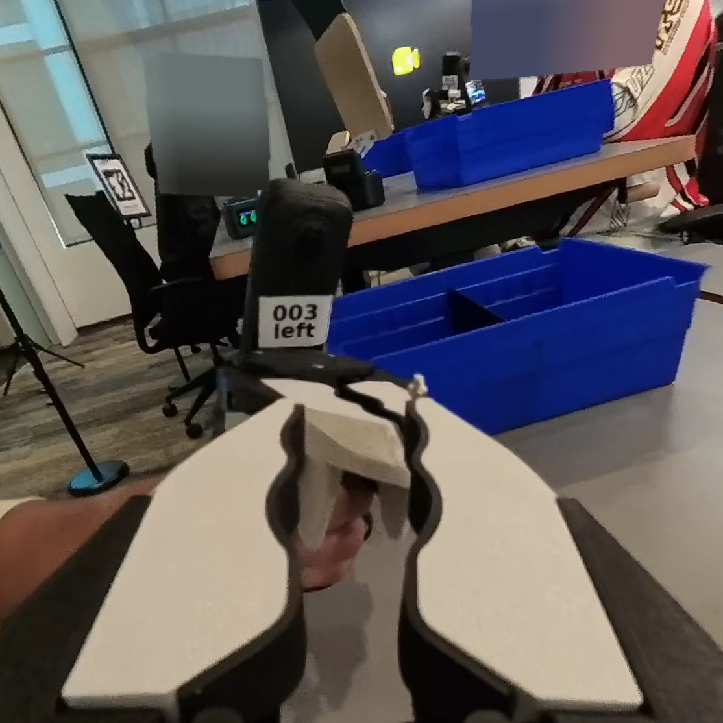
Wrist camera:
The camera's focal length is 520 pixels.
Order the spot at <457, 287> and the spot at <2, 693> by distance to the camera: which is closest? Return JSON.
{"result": "spot at <2, 693>"}
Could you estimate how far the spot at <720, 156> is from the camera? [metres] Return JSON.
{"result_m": 1.497}
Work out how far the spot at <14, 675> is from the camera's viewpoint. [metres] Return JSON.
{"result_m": 0.058}
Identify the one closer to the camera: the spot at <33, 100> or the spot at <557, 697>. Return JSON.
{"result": "spot at <557, 697>"}
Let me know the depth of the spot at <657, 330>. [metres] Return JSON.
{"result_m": 0.442}
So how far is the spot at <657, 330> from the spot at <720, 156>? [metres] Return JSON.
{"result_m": 1.362}
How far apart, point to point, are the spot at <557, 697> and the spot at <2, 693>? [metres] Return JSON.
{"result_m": 0.066}
